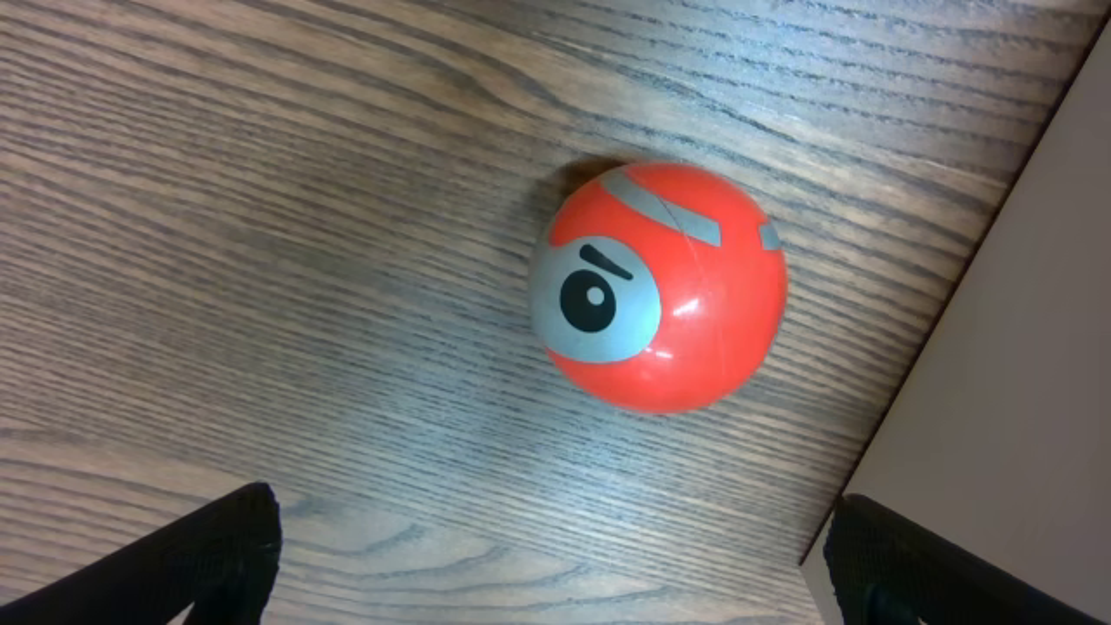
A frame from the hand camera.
Judging by the image, how wide do you think the orange toy is?
0.053m
From where this photo was taken, how far away is the orange toy?
0.107m
